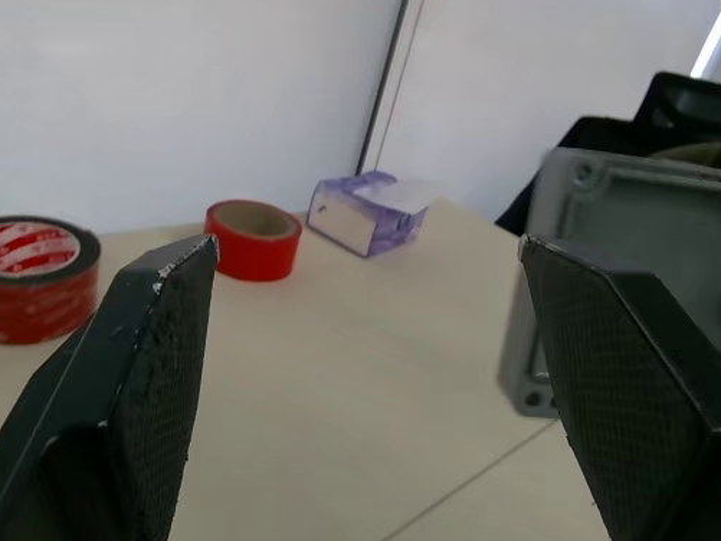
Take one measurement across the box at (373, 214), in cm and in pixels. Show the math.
Real size ≈ 14.4 cm
Edges: (312, 200), (421, 225)
Size in pixels = √((421 − 312)² + (225 − 200)²) = 112 px
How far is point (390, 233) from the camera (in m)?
0.675
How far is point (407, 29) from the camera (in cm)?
103.0
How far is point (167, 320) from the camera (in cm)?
7.4
